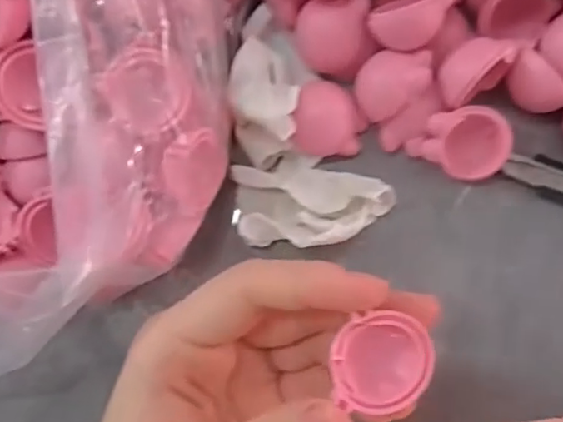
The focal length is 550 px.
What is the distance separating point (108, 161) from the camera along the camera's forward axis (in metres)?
0.189

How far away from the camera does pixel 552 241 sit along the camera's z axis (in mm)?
218

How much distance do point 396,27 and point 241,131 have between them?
7.4 cm

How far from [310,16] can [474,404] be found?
0.167 m

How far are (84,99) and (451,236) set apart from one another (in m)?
0.146

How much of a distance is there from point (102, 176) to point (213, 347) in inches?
2.61

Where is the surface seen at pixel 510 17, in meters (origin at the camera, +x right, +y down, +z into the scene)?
(0.094, -0.078, 0.222)

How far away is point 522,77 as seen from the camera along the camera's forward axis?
211mm

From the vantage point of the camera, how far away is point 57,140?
17.1 centimetres

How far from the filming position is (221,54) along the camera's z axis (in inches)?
8.48

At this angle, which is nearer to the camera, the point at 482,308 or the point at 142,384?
the point at 142,384

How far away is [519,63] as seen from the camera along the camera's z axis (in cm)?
21.1

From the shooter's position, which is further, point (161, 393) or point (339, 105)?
point (339, 105)

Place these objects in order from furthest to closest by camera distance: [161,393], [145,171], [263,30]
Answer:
[263,30] → [145,171] → [161,393]

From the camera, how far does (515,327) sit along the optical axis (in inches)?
8.48

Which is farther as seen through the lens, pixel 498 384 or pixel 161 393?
pixel 498 384

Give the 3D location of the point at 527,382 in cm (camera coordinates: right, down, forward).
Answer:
(10.0, 6.9, 20.9)

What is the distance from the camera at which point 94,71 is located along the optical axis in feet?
0.669

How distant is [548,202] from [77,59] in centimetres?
18.1

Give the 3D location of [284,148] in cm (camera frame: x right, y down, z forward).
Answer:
(0.2, -2.5, 22.8)

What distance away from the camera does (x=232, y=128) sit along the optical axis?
233 millimetres

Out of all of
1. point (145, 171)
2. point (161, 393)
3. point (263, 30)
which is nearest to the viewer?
point (161, 393)

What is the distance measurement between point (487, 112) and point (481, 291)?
0.072 meters
